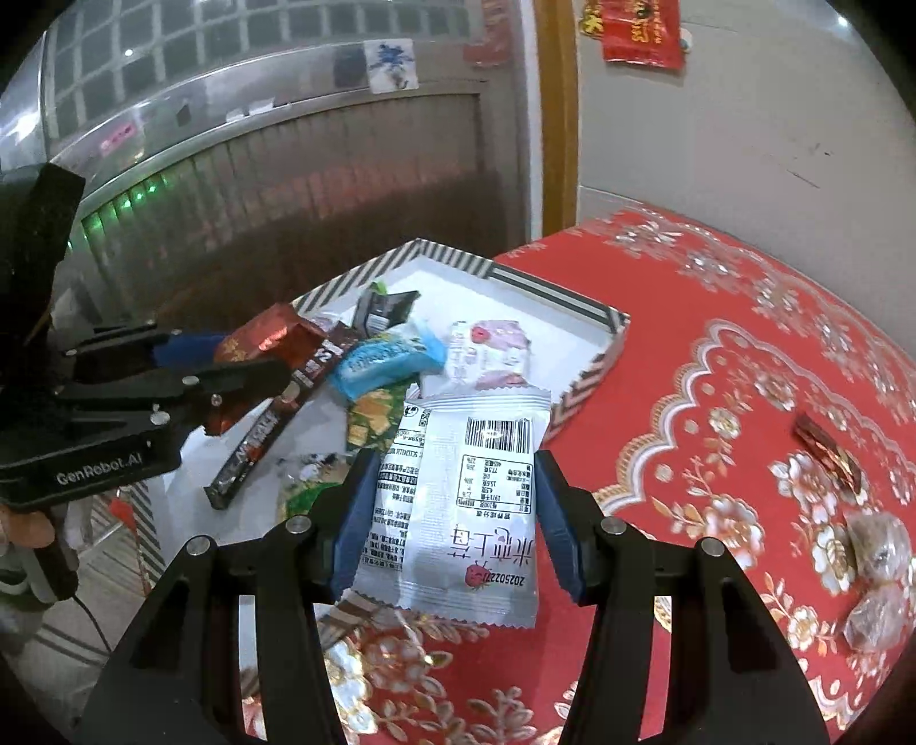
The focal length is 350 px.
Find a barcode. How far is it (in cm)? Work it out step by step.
Pixel: (485, 433)
Edges: (465, 436), (530, 436)
Span in the image = 530 - 465 = 65 px
True span ≈ 2.2 cm
Depth = focal length · true span / span in the image = 350 · 2.2 / 65 = 11.8 cm
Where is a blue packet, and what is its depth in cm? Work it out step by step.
Pixel: (408, 350)
Edges: (329, 379), (440, 340)
Span in the image = √((440 - 329)² + (379 - 340)²) = 118 px
True span ≈ 7.8 cm
Depth = focal length · true span / span in the image = 350 · 7.8 / 118 = 23.1 cm
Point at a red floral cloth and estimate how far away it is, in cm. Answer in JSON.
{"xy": [685, 446], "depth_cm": 18.2}
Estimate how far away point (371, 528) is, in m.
0.100
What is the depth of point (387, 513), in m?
0.103
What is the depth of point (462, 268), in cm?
31.2
